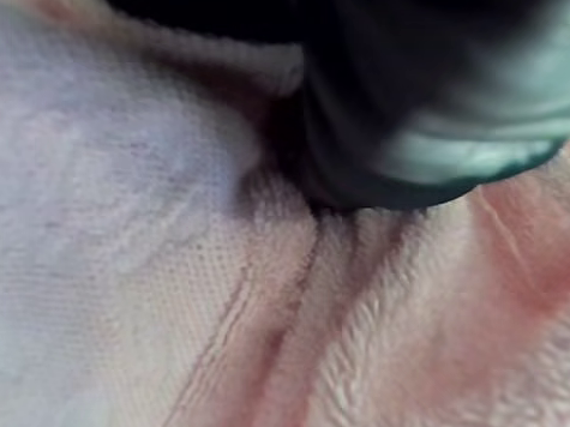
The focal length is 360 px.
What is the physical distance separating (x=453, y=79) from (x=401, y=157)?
15 mm

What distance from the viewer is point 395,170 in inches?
2.63

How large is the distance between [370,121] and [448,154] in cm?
1.8

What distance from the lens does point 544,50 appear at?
58mm

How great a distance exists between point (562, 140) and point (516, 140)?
1.6 centimetres

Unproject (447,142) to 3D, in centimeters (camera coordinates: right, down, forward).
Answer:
(3.0, -1.3, 6.5)

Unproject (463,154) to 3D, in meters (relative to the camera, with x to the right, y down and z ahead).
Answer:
(0.037, -0.012, 0.072)

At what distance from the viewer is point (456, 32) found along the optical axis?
5.7 cm

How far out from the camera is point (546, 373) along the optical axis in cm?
9.0

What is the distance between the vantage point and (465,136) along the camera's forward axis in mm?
65

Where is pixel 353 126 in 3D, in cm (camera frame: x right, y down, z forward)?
(1.2, -1.6, 6.5)

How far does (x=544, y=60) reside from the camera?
0.058 meters

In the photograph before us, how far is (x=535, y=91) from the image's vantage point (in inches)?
2.34

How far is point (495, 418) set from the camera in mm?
93

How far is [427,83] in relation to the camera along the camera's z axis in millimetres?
57
